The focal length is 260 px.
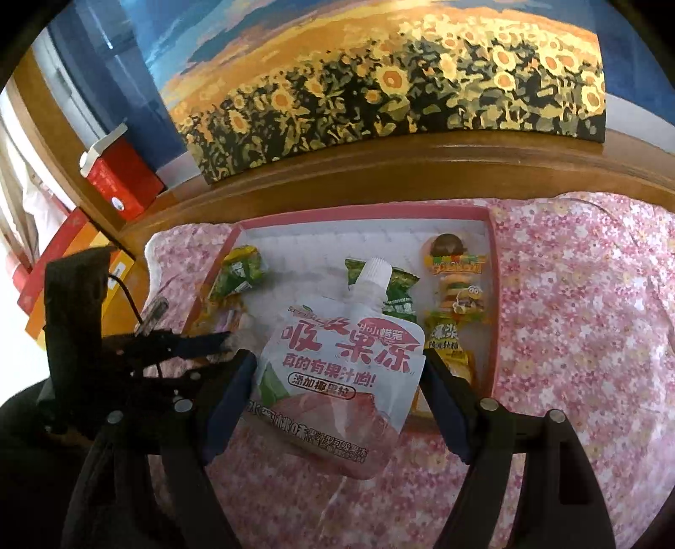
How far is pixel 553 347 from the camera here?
0.134 m

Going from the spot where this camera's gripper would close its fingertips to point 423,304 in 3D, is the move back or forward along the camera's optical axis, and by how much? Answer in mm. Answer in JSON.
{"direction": "forward", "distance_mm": 44}

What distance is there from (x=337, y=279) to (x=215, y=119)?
24.0cm

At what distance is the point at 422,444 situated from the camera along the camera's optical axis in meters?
0.138

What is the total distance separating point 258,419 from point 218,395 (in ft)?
0.075

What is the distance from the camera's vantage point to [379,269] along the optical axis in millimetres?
132

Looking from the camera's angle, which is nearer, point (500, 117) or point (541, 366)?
point (541, 366)

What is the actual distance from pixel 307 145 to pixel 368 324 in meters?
0.218

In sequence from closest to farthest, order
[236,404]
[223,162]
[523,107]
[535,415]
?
[236,404], [535,415], [523,107], [223,162]

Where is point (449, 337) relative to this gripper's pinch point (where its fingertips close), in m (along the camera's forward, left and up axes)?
(0.023, -0.070, 0.002)

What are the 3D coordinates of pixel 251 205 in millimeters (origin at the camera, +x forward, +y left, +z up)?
(297, 107, 96)

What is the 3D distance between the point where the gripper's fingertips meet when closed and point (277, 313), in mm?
128

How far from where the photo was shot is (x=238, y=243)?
304 millimetres

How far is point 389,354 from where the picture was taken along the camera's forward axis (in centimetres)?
9.9

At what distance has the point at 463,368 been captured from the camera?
14.0 cm

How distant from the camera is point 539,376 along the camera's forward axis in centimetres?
13.0

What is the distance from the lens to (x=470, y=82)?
150 mm

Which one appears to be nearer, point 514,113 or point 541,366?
point 541,366

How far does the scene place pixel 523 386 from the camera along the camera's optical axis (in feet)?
0.433

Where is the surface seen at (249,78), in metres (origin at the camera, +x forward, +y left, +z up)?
(0.195, 0.091, 0.210)

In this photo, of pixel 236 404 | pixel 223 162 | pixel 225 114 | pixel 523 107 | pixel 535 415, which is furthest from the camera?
pixel 223 162

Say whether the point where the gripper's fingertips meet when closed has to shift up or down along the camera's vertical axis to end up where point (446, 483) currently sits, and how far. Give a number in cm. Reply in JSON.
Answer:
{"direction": "down", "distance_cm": 9.0}

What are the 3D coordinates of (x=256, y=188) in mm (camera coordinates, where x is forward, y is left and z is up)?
(276, 95, 109)

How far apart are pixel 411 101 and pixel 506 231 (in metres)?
0.141

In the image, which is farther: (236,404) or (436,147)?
(436,147)

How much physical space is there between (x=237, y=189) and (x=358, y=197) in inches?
6.14

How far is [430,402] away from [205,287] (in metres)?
0.246
